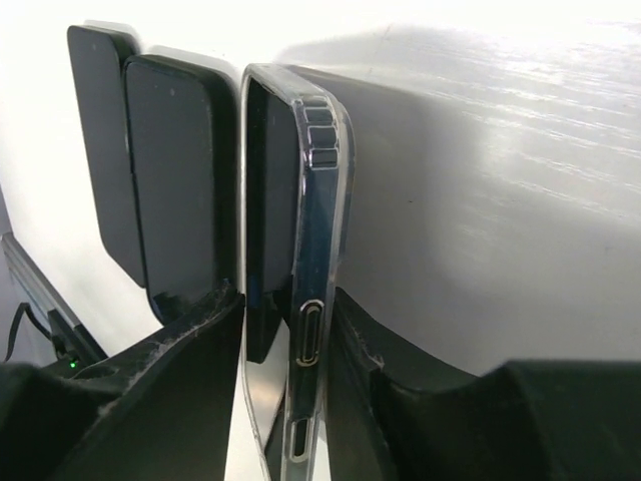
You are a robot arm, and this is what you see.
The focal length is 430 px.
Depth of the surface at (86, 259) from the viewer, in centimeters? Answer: 35.7
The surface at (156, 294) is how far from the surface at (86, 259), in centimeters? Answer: 15.1
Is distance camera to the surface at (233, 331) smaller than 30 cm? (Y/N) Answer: Y
